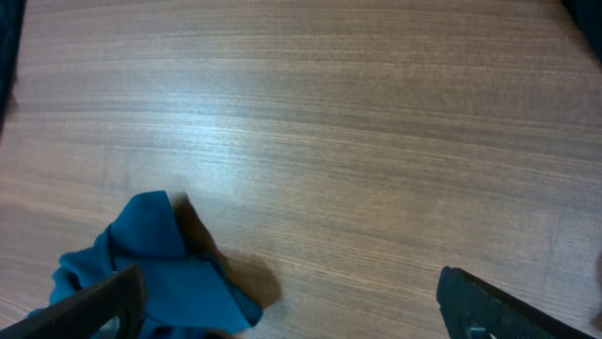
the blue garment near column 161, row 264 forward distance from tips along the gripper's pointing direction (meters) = 0.17
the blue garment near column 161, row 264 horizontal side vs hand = left
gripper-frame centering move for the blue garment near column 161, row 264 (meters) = 0.14 to the left, 0.15 down
